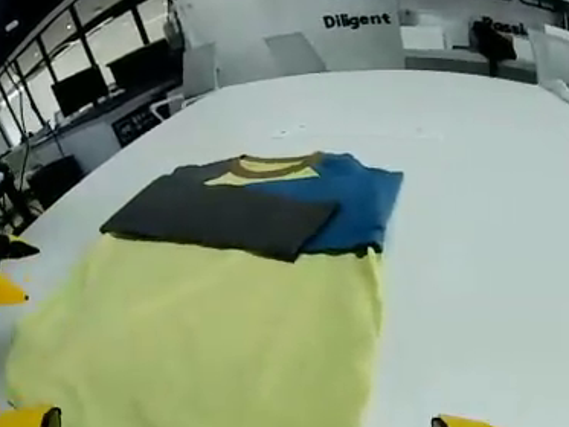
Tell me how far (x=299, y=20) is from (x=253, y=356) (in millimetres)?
2714

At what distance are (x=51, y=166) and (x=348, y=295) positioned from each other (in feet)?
8.995

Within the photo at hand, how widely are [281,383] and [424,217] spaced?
0.208m

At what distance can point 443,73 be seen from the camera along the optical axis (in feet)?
2.815

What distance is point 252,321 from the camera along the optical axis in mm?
225

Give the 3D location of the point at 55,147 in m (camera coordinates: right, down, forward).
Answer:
(-1.845, -0.646, 2.145)

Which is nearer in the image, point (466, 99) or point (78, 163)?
point (466, 99)

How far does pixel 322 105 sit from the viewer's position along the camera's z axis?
2.185ft

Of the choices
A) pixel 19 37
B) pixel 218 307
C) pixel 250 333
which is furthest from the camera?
pixel 19 37

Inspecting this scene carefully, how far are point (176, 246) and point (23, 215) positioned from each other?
736mm

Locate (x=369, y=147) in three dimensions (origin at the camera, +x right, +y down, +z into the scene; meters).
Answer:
(0.124, -0.098, 0.449)

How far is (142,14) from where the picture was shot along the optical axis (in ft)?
9.679

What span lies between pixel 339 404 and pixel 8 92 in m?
6.812

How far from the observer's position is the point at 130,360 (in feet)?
0.683

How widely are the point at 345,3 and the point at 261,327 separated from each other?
268.7 cm

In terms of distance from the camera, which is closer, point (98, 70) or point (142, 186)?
point (142, 186)

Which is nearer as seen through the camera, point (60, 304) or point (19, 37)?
point (60, 304)

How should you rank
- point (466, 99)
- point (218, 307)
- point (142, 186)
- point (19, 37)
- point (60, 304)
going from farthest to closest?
point (19, 37)
point (466, 99)
point (142, 186)
point (60, 304)
point (218, 307)

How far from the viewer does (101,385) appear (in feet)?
0.625

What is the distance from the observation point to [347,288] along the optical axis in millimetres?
234

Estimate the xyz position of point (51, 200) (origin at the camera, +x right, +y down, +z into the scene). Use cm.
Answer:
(-195.3, -19.7, 221.6)

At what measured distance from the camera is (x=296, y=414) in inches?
6.28

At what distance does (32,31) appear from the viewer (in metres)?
3.042
